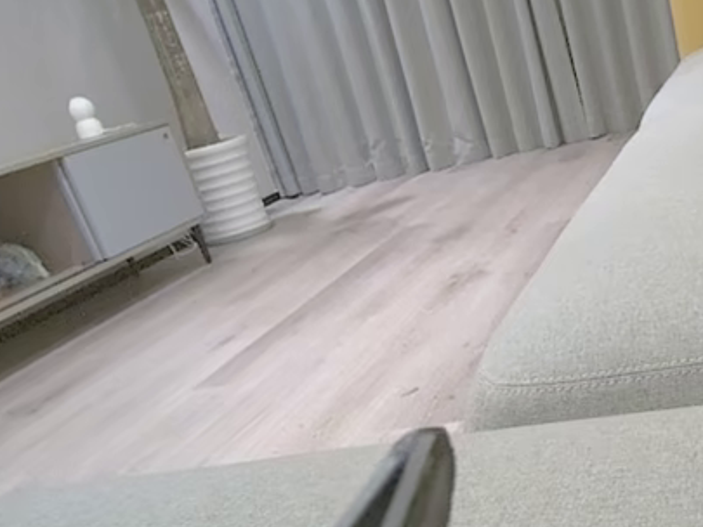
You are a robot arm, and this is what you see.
- Work out how far the spot at pixel (207, 250) is from the camera's viewpoint.
a. 198 centimeters
b. 68 centimeters
c. 337 centimeters
d. 116 centimeters
- c.
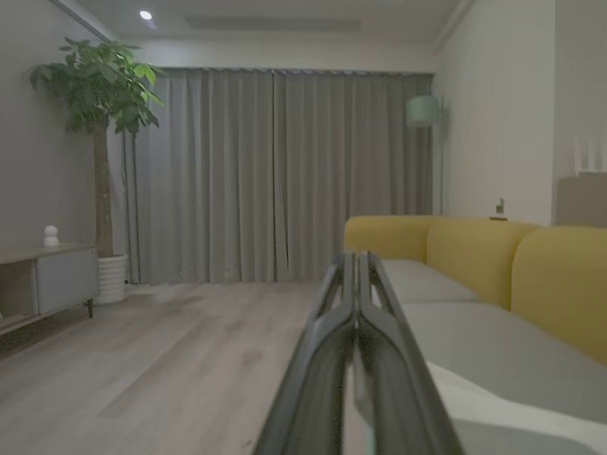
- Work out how far the curtain at (274, 176) is from the camera's viewpoint.
a. 169 centimeters
b. 38 centimeters
c. 80 centimeters
d. 354 centimeters
- d.
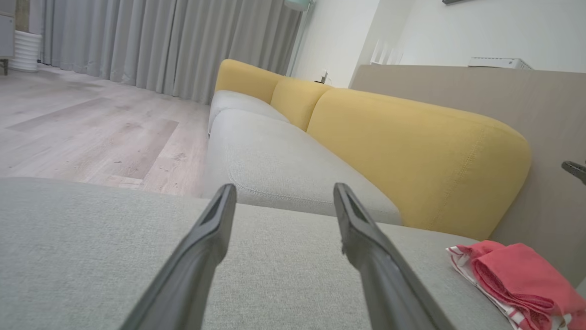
- Work out how far the spot at pixel (155, 165) is from the camera's viewpoint.
a. 271 centimeters
b. 124 centimeters
- b.
